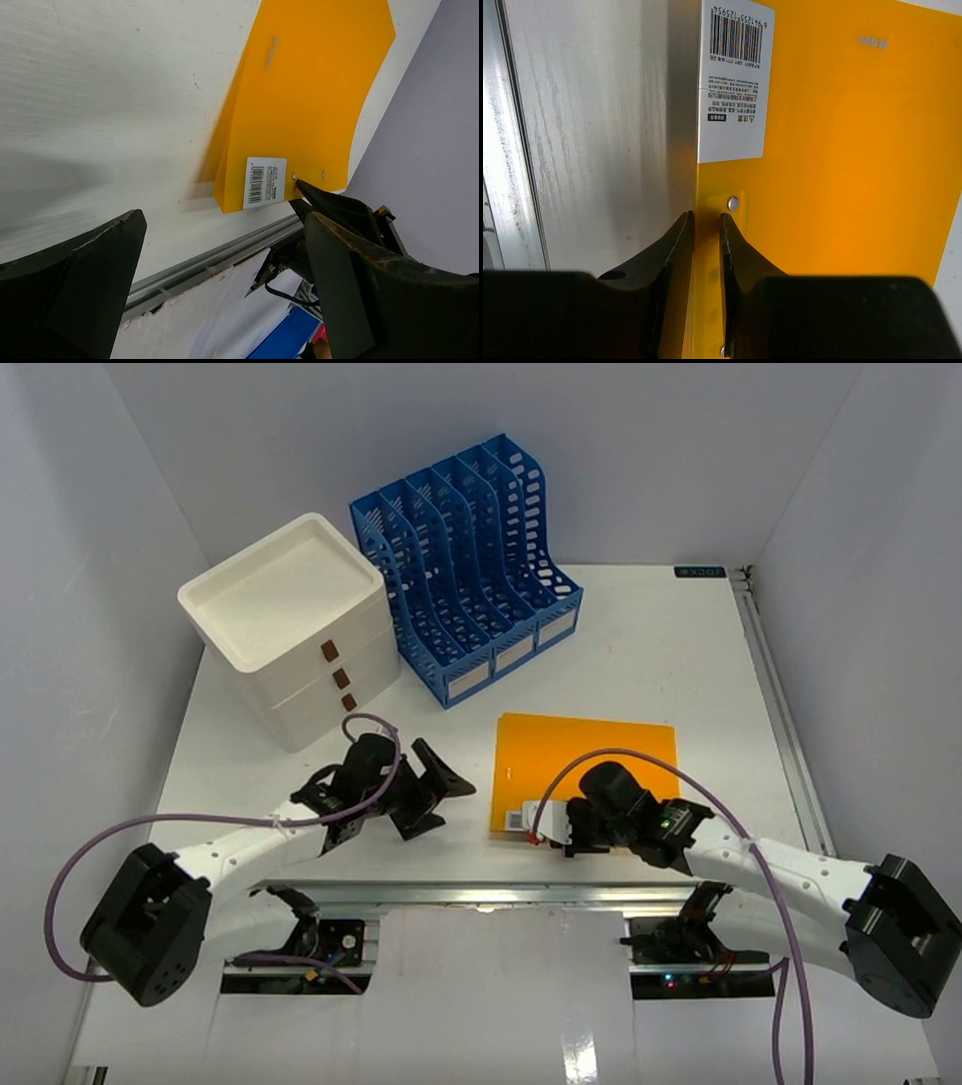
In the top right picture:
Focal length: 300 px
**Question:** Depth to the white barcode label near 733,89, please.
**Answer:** Looks like 13.8 cm.

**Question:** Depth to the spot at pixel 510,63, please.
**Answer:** Looks like 13.0 cm.

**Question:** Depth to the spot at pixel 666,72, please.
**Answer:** Looks like 15.1 cm.

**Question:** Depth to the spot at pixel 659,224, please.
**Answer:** Looks like 16.8 cm.

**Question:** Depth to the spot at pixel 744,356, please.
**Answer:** Looks like 5.3 cm.

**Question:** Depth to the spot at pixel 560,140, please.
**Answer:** Looks like 14.2 cm.

